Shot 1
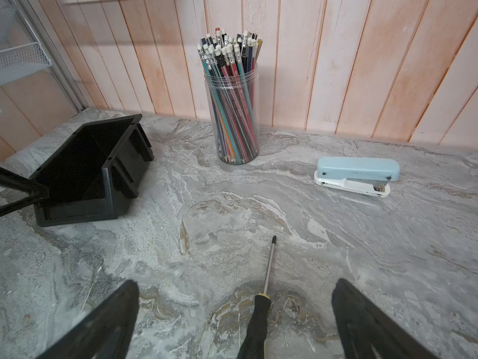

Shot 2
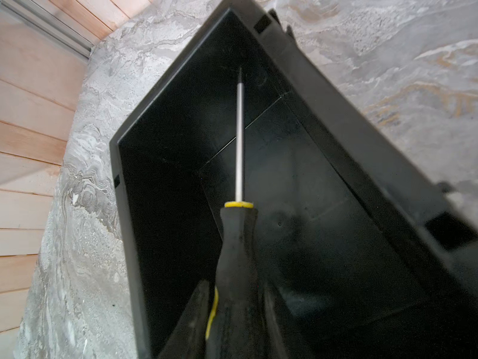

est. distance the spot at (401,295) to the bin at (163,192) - 146 millimetres
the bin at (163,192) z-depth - 137 millimetres
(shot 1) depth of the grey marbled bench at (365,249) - 256 millimetres
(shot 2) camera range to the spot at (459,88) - 109 millimetres
